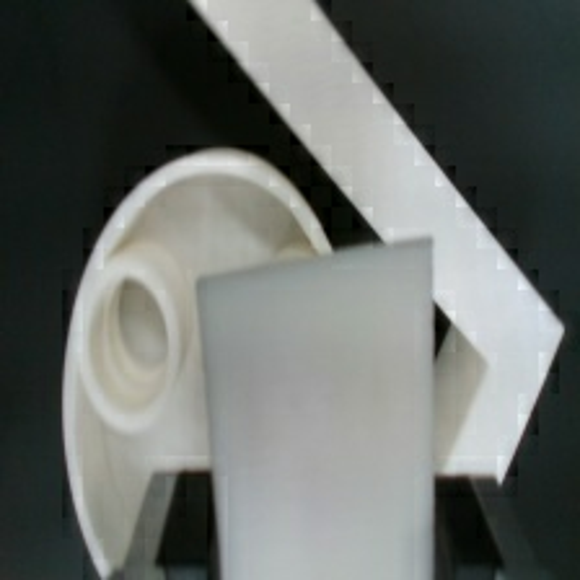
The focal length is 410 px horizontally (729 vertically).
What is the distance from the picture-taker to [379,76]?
0.508ft

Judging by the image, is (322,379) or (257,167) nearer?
(322,379)

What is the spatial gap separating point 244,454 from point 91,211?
8.9 cm

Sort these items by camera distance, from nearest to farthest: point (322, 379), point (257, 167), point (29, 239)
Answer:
point (322, 379)
point (257, 167)
point (29, 239)

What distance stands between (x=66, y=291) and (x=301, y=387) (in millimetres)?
106

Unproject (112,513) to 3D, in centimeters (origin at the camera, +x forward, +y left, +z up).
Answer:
(15.1, 6.7, -4.7)

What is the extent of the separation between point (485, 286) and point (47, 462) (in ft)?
0.567

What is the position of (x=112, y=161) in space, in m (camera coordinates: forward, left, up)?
(0.153, 0.068, 0.026)

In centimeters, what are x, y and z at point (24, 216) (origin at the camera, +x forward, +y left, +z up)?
(15.4, 10.1, 1.5)

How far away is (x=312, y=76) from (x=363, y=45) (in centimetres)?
3.8

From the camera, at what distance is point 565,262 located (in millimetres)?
169

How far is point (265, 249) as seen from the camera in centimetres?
15.2

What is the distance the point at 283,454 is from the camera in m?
0.108

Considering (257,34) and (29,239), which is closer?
(257,34)

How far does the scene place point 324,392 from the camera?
0.345ft

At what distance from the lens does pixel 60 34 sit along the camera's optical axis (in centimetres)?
14.6

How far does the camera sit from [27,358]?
0.532ft

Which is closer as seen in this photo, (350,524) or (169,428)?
(350,524)

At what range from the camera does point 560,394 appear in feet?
0.579

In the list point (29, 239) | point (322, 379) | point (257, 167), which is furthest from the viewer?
point (29, 239)

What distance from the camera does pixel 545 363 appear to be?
14.3 centimetres

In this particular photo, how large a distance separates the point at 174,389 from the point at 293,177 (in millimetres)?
65

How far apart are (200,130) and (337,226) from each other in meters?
0.056
